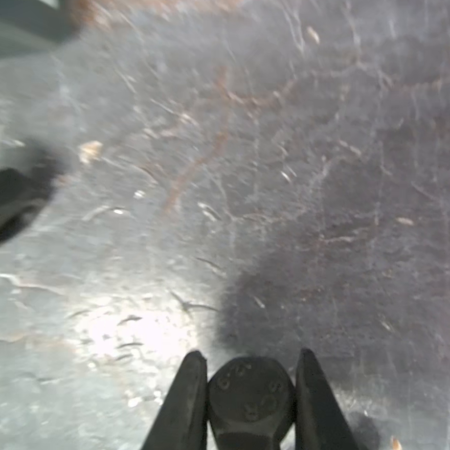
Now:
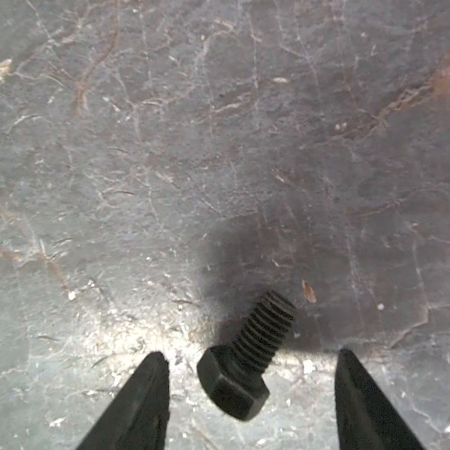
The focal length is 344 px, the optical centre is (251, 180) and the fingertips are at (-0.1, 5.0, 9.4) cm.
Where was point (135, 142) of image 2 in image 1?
[227, 258]
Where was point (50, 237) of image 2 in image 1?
[118, 338]
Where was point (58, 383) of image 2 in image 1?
out of view
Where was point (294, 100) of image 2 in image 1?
[417, 246]
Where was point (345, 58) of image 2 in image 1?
out of view
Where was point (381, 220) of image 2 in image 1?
out of view
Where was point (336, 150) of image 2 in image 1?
out of view
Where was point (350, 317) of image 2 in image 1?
out of view
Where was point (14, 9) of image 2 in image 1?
[111, 88]
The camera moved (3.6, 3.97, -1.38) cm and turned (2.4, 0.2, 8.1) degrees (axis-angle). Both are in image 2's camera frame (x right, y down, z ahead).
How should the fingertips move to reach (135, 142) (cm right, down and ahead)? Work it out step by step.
Match in image 1: (227, 258)
Lens distortion: small
Without the rotation = (227, 258) rotated by (-2.4, -0.2, -8.1) degrees = (238, 276)
Parallax in y = 276 - 142 = 134 px
Pixels from centre = 276 - 180 = 96 px
Depth = (focal length * move down - pixels from centre * move ahead) / parallax = (344 * 3.97 - 96 * (-1.38)) / 134 = (1365.68 - (-132.48)) / 134 = 1498.16 / 134 = 11.2 cm
Right of the camera = (x - centre x) * depth / focal length = (135 - 251) * 11.2 / 344 = -3.8 cm
Down from the camera = (y - centre y) * depth / focal length = (142 - 180) * 11.2 / 344 = -1.2 cm
From the fingertips = (right, down, depth) - fingertips = (-3.8, -1.2, 11.2) - (-0.1, 5.0, 9.4) = (-3.7, -6.2, 1.8) cm
Is that point where the fingertips would close? no
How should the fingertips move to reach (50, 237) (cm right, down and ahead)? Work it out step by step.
Match in image 1: (118, 338)
Lens distortion: small
Without the rotation = (118, 338) rotated by (-2.4, -0.2, -8.1) degrees = (139, 374)
Parallax in y = 374 - 237 = 137 px
Pixels from centre = 374 - 180 = 194 px
Depth = (focal length * move down - pixels from centre * move ahead) / parallax = (344 * 3.97 - 194 * (-1.38)) / 137 = (1365.68 - (-267.72)) / 137 = 1633.4 / 137 = 11.9 cm
Right of the camera = (x - centre x) * depth / focal length = (50 - 251) * 11.9 / 344 = -7.0 cm
Down from the camera = (y - centre y) * depth / focal length = (237 - 180) * 11.9 / 344 = 2.0 cm
From the fingertips = (right, down, depth) - fingertips = (-7.0, 2.0, 11.9) - (-0.1, 5.0, 9.4) = (-6.9, -3.0, 2.5) cm
Is that point where the fingertips would close? no
